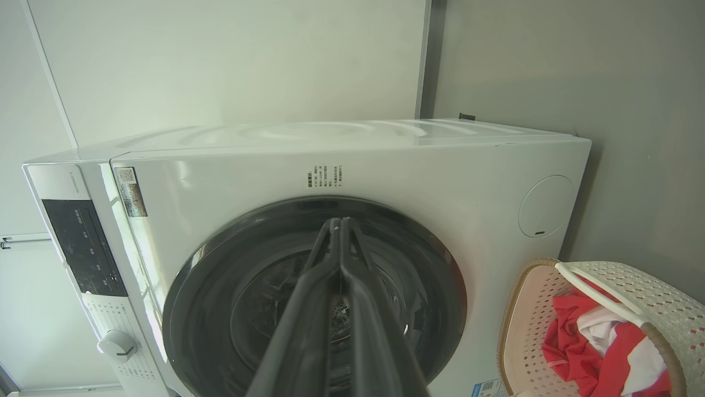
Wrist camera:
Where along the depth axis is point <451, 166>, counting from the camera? Maybe 38.8 cm.
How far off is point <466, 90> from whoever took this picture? Approximately 80.0 cm.
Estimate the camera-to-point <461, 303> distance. The depth is 45.8 cm.
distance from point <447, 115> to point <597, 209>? The distance is about 58.5 cm.
